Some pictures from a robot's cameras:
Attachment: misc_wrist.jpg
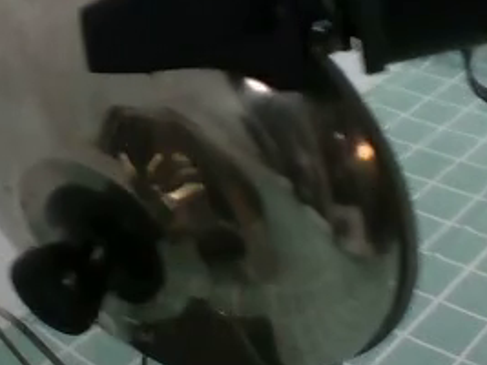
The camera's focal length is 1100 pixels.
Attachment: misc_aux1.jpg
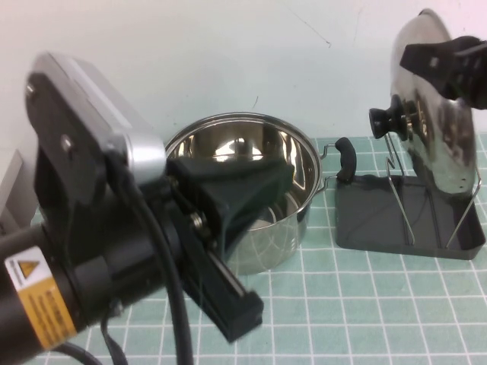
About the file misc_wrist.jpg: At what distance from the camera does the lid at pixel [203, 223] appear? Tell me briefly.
14.7 inches from the camera.
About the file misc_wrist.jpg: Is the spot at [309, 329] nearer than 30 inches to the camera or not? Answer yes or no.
yes
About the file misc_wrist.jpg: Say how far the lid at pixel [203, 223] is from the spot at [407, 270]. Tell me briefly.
Somewhere around 2.8 inches.
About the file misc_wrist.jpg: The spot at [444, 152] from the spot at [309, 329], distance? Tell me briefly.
approx 23.0 inches
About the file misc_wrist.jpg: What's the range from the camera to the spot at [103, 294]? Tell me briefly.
Roughly 16.0 inches from the viewpoint.
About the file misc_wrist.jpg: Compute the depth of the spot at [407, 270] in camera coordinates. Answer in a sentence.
I'd say 14.0 inches.
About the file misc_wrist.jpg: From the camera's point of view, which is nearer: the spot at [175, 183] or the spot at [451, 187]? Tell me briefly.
Closer: the spot at [175, 183]
